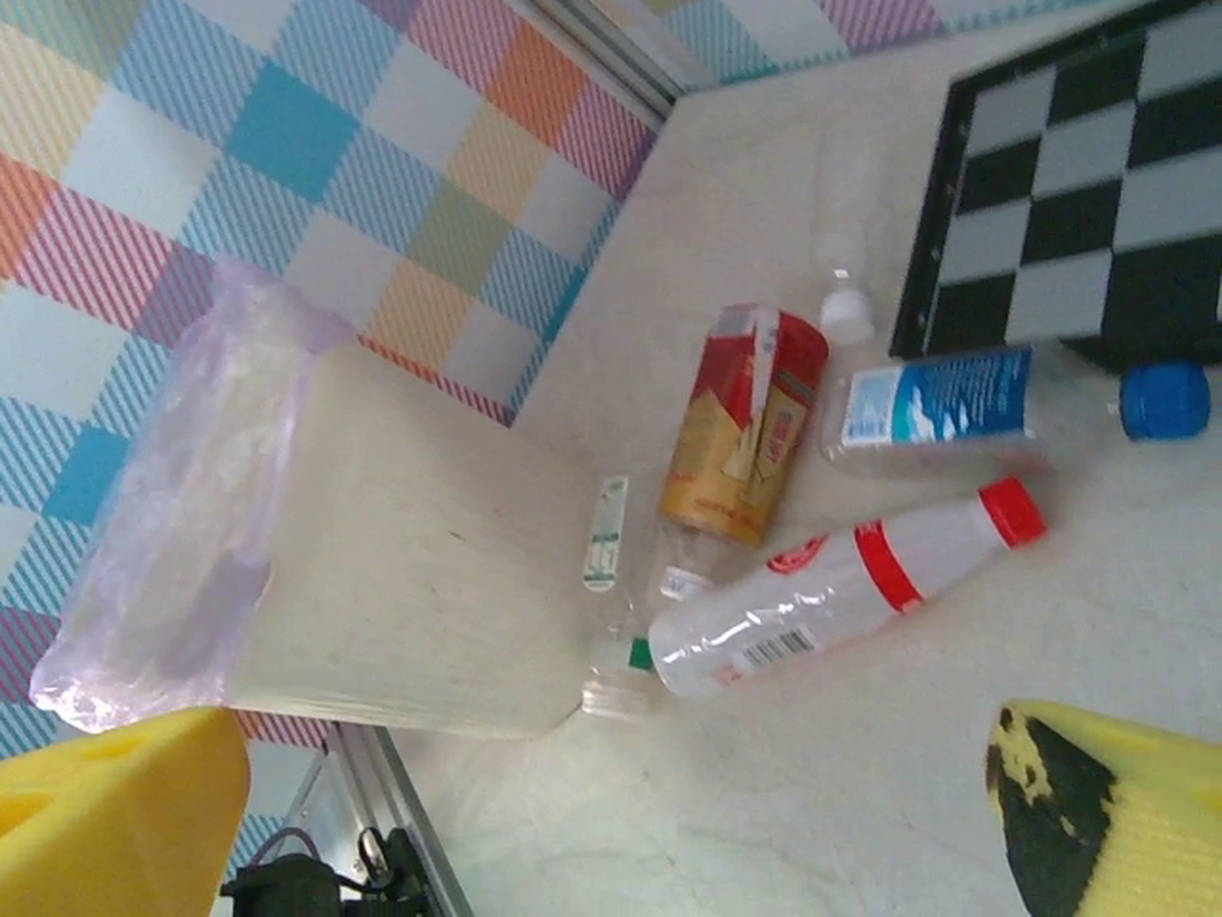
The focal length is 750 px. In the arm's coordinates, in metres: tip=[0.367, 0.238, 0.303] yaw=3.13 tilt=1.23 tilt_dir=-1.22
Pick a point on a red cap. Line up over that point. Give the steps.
Red cap: pixel (1007, 501)
Going straight down, the gripper lands at: (1208, 904)
Error right in the image ≈ -0.007 m
Error up in the image ≈ 0.153 m
Image right, in the arm's axes = (cos(yaw), sin(yaw)) = (cos(3.13), sin(3.13)) = (-1.000, 0.012)
Image up, in the arm's axes = (-sin(yaw), cos(yaw)) = (-0.012, -1.000)
Move = error right × image right + error up × image up = -0.007 × (-1.000, 0.012) + 0.153 × (-0.012, -1.000) = (0.005, -0.153) m
Goal = tip + move = (0.367, 0.238) + (0.005, -0.153) = (0.372, 0.085) m
Distance to move = √(0.005² + (-0.153)²) = 0.153 m
Already lined up (within 0.02 m)? 0.153 ≥ 0.02, so no
